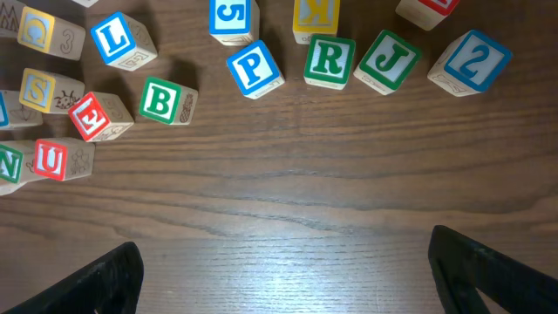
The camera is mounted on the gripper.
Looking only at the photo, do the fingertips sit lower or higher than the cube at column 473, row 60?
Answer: lower
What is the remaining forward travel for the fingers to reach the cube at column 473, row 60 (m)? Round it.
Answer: 0.11 m
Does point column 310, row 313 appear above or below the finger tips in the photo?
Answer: below
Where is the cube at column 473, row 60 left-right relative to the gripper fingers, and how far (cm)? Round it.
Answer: right 12 cm
